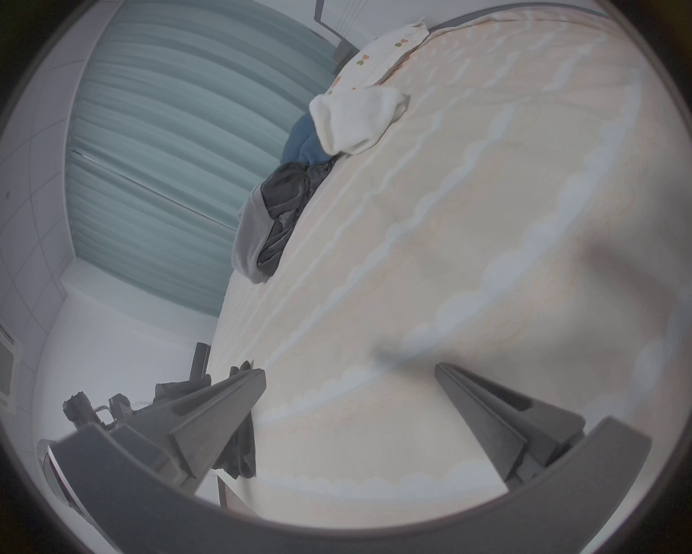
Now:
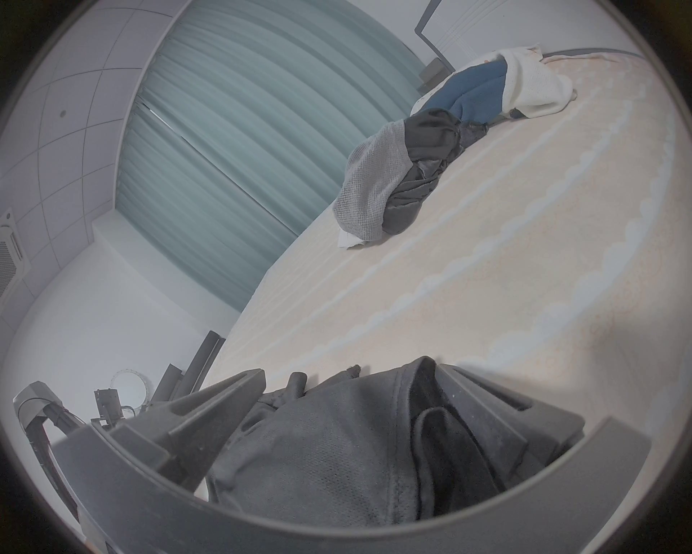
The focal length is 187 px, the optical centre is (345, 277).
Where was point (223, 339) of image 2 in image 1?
[209, 347]
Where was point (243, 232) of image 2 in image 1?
[199, 246]
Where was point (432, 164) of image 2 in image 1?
[289, 215]
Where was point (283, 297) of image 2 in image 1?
[235, 312]
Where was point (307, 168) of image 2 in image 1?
[241, 174]
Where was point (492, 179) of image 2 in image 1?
[303, 242]
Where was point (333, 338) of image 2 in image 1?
[247, 345]
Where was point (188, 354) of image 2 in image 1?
[184, 368]
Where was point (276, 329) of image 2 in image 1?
[232, 339]
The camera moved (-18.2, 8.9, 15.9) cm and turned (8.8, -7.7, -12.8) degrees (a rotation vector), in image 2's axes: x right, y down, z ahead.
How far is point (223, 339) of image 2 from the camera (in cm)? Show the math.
In image 1: (209, 347)
Lens distortion: too large to triangulate
Estimated depth: about 212.2 cm
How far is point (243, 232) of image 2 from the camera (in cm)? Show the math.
In image 1: (199, 246)
Lens distortion: too large to triangulate
Estimated depth: about 169.4 cm
